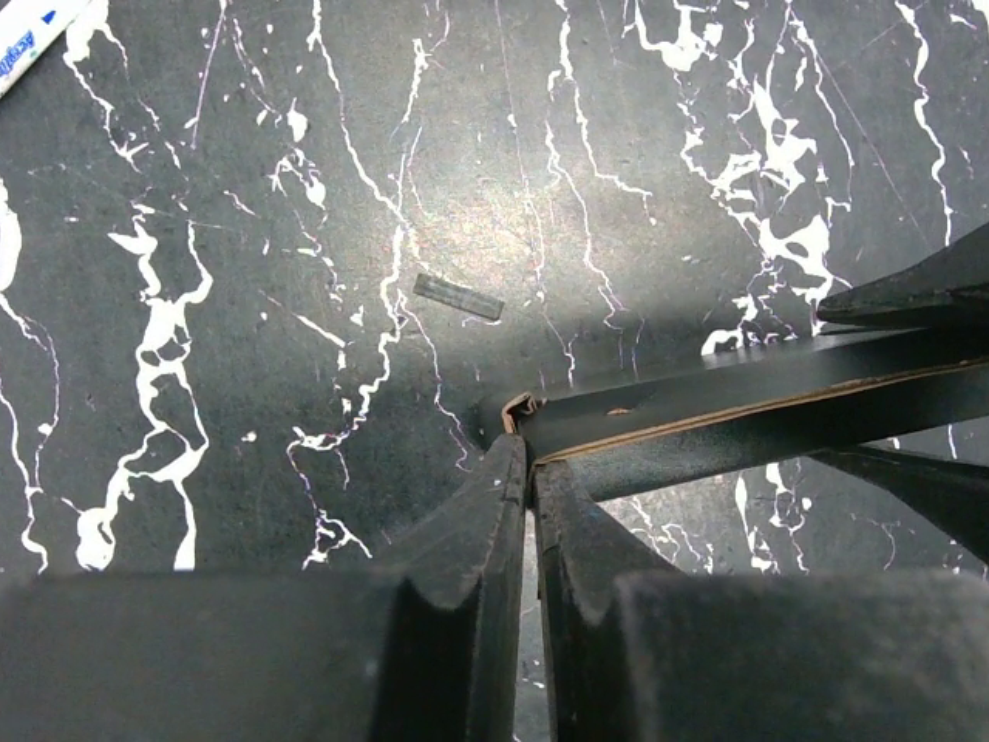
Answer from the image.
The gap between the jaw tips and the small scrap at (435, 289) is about 93 mm.
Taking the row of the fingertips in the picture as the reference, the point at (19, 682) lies below it.
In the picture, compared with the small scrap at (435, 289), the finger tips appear lower.
